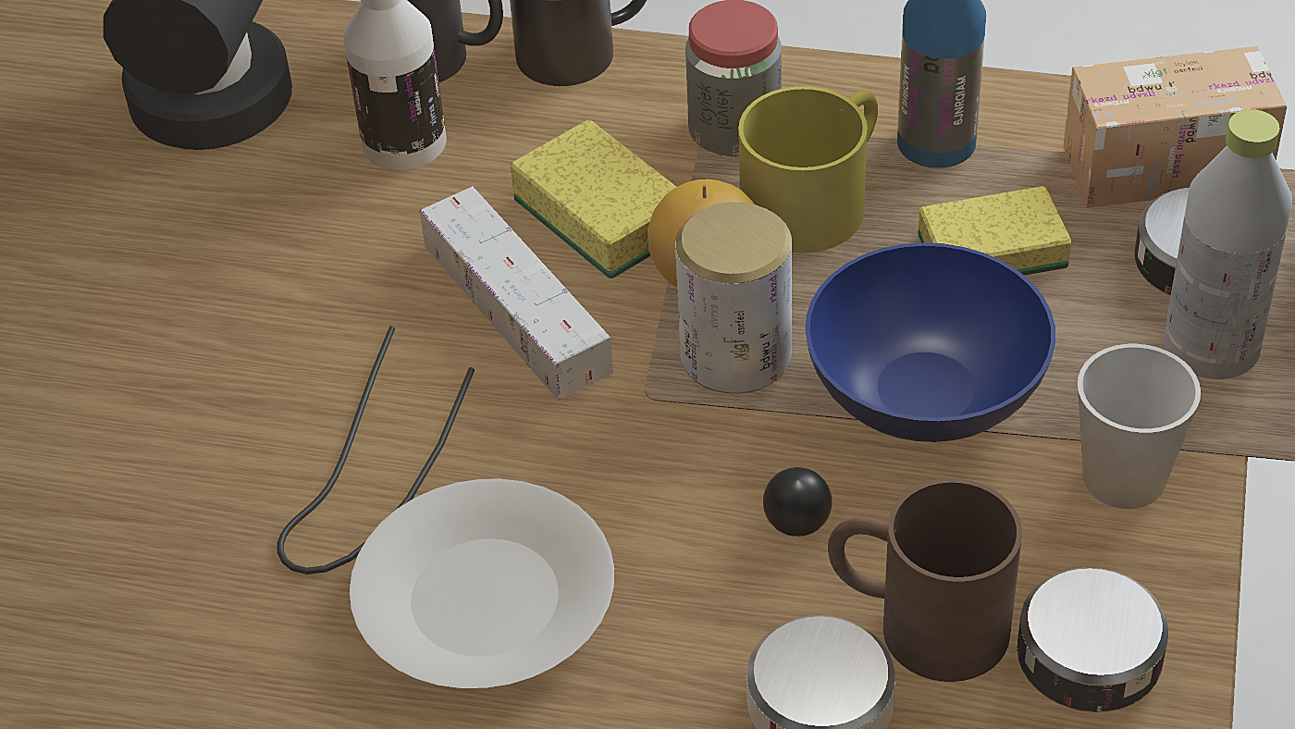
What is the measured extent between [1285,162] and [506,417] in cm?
152.8

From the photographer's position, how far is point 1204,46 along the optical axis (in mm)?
2922

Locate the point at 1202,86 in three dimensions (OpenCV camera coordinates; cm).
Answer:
(38.4, -19.2, 161.3)

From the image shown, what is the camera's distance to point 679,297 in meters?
1.502

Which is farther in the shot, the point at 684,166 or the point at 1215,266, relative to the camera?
the point at 684,166

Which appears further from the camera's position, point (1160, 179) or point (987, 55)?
point (987, 55)

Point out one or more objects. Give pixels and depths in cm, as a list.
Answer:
- jar (729, 69): 163.5 cm
- bottle (1229, 253): 144.4 cm

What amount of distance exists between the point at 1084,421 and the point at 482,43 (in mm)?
586

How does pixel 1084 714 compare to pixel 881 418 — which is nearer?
pixel 1084 714

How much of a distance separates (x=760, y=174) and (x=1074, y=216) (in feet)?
0.754

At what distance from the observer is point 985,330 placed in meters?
1.541

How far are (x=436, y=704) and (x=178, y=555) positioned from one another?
8.12 inches

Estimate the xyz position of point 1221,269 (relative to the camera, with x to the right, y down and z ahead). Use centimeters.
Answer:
(35.8, -5.9, 145.6)

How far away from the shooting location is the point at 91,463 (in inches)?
59.73

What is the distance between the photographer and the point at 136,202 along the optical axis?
169.0 centimetres

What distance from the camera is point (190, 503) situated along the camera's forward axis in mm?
1490

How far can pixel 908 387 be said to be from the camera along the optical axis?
5.007 ft

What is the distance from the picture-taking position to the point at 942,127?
5.412ft
